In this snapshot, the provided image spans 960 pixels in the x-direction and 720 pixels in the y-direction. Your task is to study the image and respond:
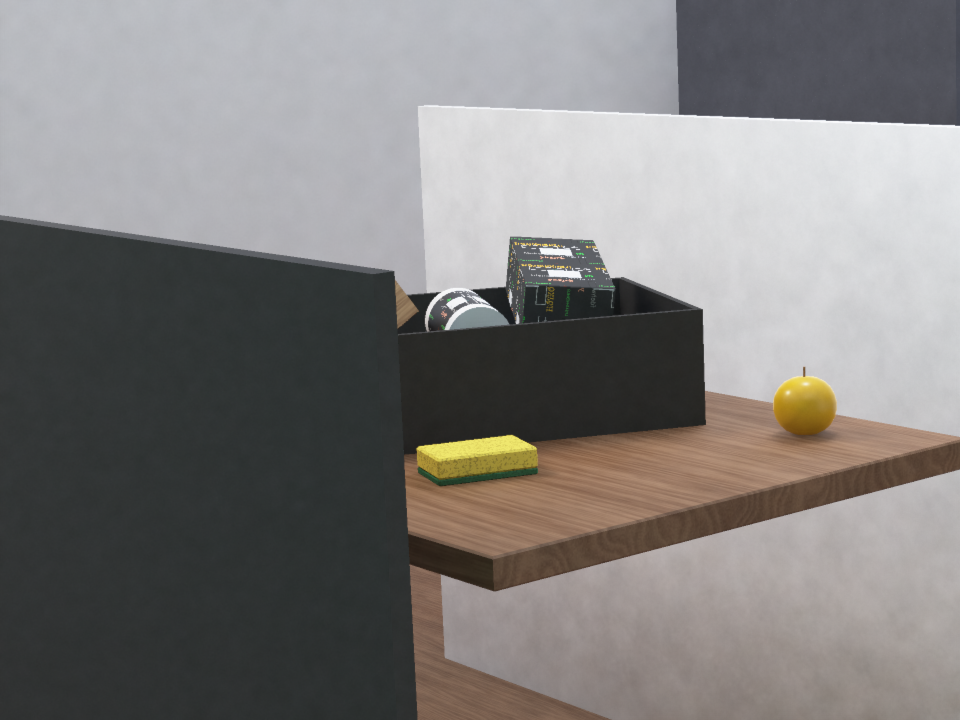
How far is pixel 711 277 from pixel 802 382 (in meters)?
0.74

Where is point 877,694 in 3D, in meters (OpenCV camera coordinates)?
(0.500, 0.421, 2.748)

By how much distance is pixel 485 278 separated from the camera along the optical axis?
3.27m

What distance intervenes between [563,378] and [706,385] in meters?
0.76

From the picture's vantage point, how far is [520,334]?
2.17 meters

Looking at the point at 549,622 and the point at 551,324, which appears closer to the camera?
the point at 551,324

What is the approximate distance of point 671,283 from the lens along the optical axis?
294.4 cm

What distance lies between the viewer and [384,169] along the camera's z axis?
538.7cm

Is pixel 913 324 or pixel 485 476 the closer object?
pixel 485 476

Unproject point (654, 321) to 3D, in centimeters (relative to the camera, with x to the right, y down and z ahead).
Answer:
(17.6, -3.9, 220.3)

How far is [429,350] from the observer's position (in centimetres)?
215.0

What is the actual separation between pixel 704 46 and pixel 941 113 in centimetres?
69.6

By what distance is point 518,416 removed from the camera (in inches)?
85.97

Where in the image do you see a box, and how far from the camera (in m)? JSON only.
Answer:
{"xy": [557, 280], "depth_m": 2.238}

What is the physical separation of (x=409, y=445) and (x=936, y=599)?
2.679ft

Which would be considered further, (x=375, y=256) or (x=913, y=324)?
(x=375, y=256)

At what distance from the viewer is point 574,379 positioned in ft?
7.19

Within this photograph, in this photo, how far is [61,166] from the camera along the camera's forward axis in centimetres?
547.4
